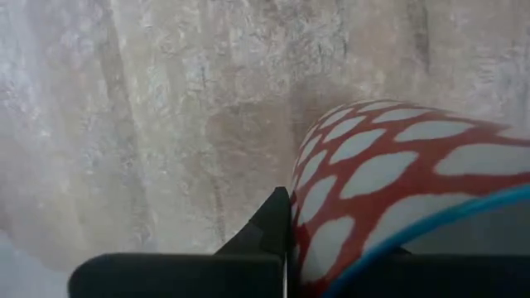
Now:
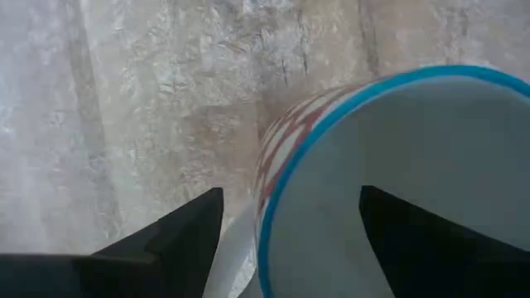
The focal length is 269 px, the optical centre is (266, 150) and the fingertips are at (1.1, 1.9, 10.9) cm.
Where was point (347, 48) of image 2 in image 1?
[392, 34]
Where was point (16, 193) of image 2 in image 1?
[55, 195]
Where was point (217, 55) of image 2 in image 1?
[248, 49]
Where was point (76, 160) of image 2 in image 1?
[108, 162]
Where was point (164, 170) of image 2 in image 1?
[193, 170]
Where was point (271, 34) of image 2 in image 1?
[306, 22]
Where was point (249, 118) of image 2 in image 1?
[282, 115]
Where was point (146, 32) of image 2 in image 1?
[175, 28]
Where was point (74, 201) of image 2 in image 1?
[108, 204]
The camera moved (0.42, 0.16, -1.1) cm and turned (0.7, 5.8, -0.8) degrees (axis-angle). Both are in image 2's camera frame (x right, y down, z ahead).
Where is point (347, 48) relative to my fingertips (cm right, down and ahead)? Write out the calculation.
Same point in image 1: (392, 34)
Lens distortion: small
Corrected for the turn = (392, 34) rotated by (-0.7, -5.8, 0.8) degrees = (361, 44)
Disparity in x = 361 - 347 = 14 px
Pixels from centre = 361 - 266 = 95 px
Depth = (focal length * move right - pixels from centre * move ahead) / disparity = (269 * 0.42 - 95 * (-1.1)) / 14 = (112.98 - (-104.5)) / 14 = 217.48 / 14 = 15.5 cm
Right of the camera = (x - centre x) * depth / focal length = (347 - 266) * 15.5 / 269 = 4.7 cm
Down from the camera = (y - centre y) * depth / focal length = (48 - 150) * 15.5 / 269 = -5.9 cm
Offset = (right, down, depth) - fingertips = (4.7, -5.9, 15.5) - (1.1, 1.9, 10.9) = (3.6, -7.8, 4.6) cm
Between the fingers? no
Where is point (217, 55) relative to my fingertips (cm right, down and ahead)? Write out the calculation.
Same point in image 1: (248, 49)
Lens distortion: small
Corrected for the turn = (248, 49) rotated by (-0.7, -5.8, 0.8) degrees = (222, 51)
Disparity in x = 222 - 217 = 5 px, too small to triangulate
Depth ~ 14.6 cm
Right of the camera = (x - centre x) * depth / focal length = (217 - 266) * 14.6 / 269 = -2.7 cm
Down from the camera = (y - centre y) * depth / focal length = (55 - 150) * 14.6 / 269 = -5.2 cm
Offset = (right, down, depth) - fingertips = (-2.7, -5.2, 14.6) - (1.1, 1.9, 10.9) = (-3.8, -7.1, 3.7) cm
Between the fingers? no
